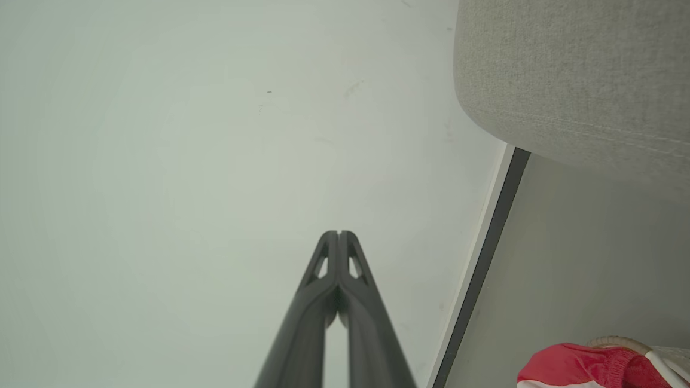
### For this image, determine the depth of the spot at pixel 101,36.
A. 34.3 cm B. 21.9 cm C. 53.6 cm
C. 53.6 cm

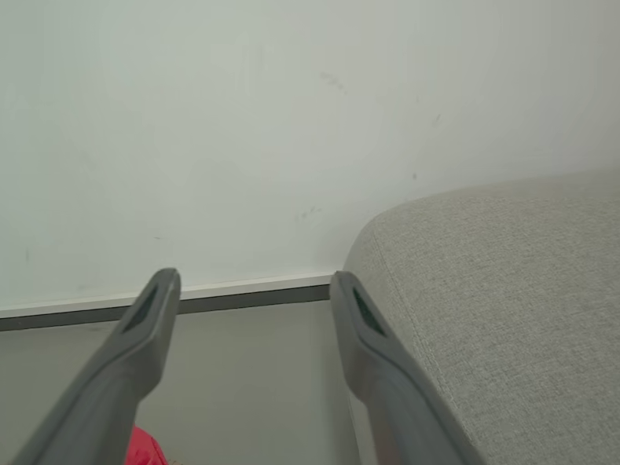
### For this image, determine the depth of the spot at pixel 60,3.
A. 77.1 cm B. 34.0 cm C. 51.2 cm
C. 51.2 cm

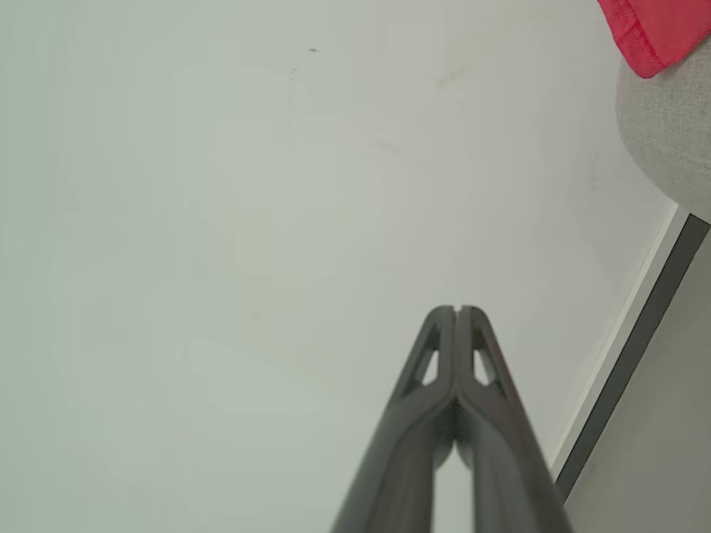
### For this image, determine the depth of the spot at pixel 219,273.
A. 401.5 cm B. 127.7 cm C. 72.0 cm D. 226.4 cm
C. 72.0 cm

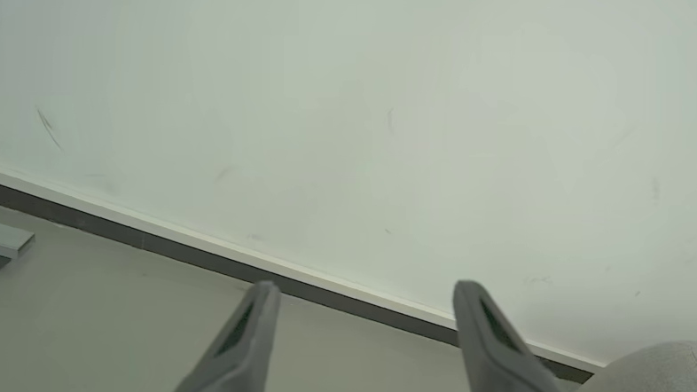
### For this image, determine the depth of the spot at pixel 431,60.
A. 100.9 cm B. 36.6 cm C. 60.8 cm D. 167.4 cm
C. 60.8 cm

